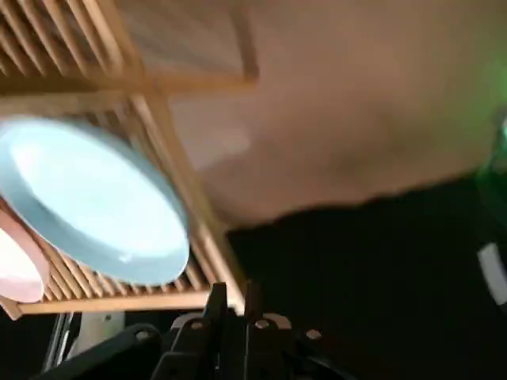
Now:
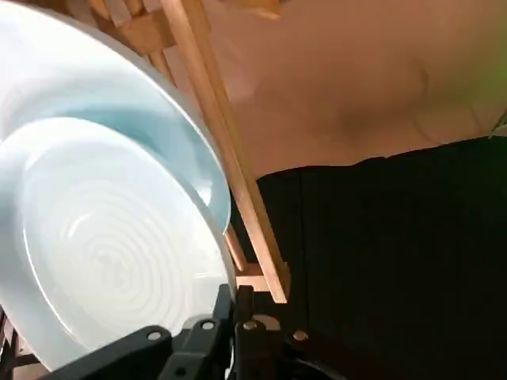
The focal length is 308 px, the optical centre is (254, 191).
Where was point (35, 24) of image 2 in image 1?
[70, 134]
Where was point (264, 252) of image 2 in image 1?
[224, 273]
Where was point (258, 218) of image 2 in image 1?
[216, 246]
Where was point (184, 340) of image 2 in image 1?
on the gripper
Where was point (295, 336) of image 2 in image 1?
on the gripper
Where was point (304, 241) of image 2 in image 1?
[315, 281]
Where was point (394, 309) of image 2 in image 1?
[401, 350]
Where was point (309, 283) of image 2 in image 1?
[320, 322]
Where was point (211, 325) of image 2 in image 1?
on the gripper
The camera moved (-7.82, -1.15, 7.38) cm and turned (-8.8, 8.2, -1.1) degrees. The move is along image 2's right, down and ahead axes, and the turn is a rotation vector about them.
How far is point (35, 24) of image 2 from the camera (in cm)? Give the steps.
In image 1: (70, 134)
Lens distortion: small
With the camera's turn undone = (70, 134) rotated by (8.8, -8.2, 1.1) degrees = (-5, 69)
Shift in y = 69 − 24 = 45 px
Pixels from centre = 69 − 191 = -122 px
Depth = (focal length × move down − pixels from centre × move ahead) / shift = (308 × (-1.15) − (-122) × 7.38) / 45 = (-354.2 − (-900.36)) / 45 = 546.16 / 45 = 12.1 cm
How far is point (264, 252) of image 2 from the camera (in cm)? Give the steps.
In image 1: (224, 273)
Lens distortion: small
With the camera's turn undone = (224, 273) rotated by (8.8, -8.2, 1.1) degrees = (179, 224)
Shift in x = 179 − 264 = -85 px
Pixels from centre = 179 − 254 = -75 px
Depth = (focal length × move right − pixels from centre × move ahead) / shift = (308 × (-7.82) − (-75) × 7.38) / (-85) = (-2408.56 − (-553.5)) / (-85) = -1855.06 / (-85) = 21.8 cm
